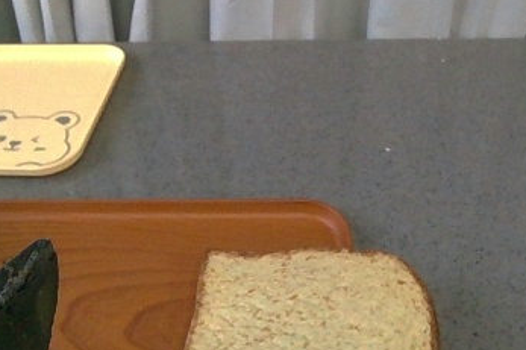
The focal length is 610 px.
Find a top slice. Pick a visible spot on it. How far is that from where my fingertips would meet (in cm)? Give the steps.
Where the fingertips would meet: pixel (305, 259), depth ≈ 10.0 cm
Top slice: pixel (306, 337), depth ≈ 34.1 cm
Forward = object depth - fingertip depth = 34.1 - 10.0 = 24.1 cm
Right of the fingertips ≈ 2.0 cm
Down from the fingertips ≈ 9.8 cm
Total distance = √(forward² + right² + down²) = √(24.1² + 2.0² + 9.8²) = 26.1 cm
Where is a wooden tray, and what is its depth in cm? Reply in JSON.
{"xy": [131, 256], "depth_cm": 42.7}
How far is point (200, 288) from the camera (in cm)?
38.0
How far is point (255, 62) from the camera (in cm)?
66.7
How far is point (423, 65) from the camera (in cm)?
65.9
